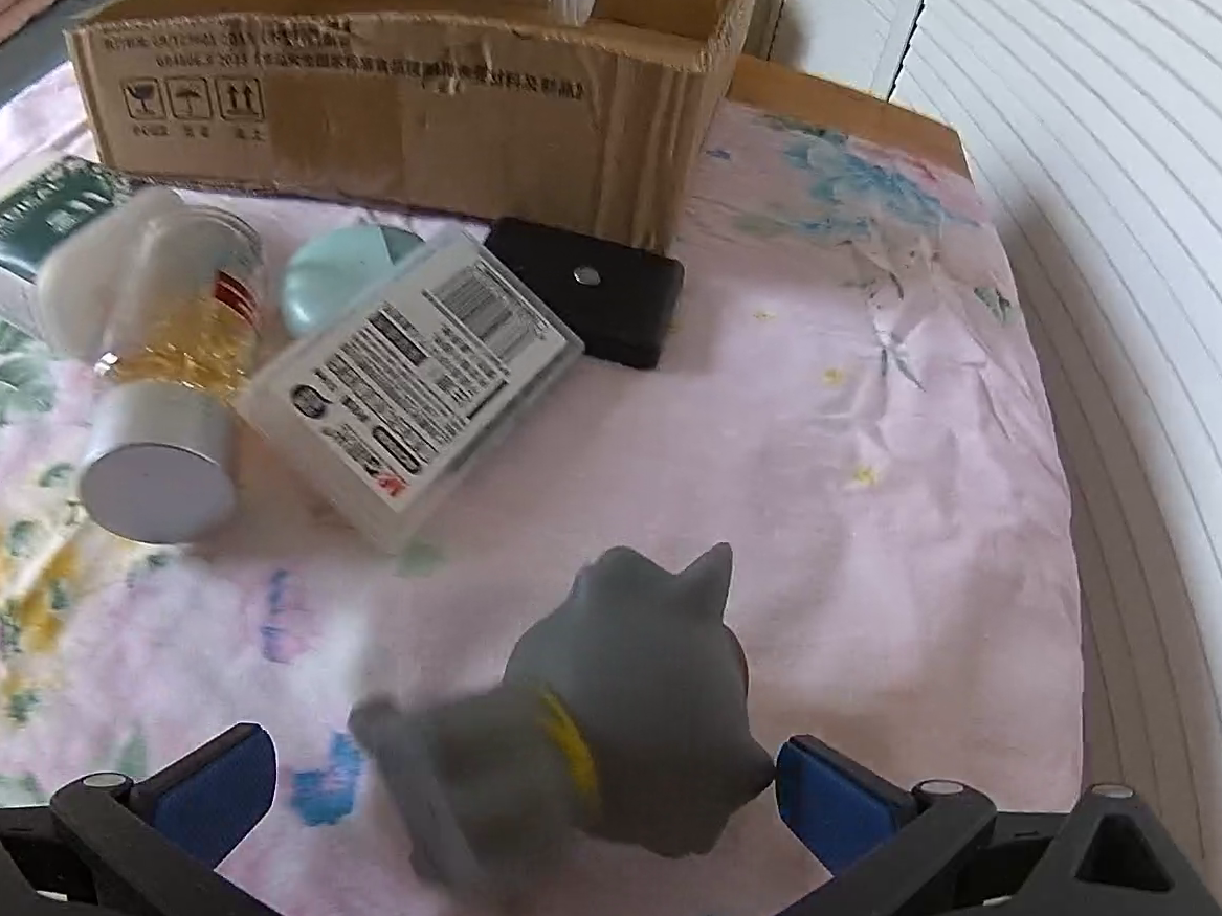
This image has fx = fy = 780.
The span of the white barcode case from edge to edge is 4.9 centimeters.
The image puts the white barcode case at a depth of 18.6 centimeters.
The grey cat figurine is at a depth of 11.6 centimeters.
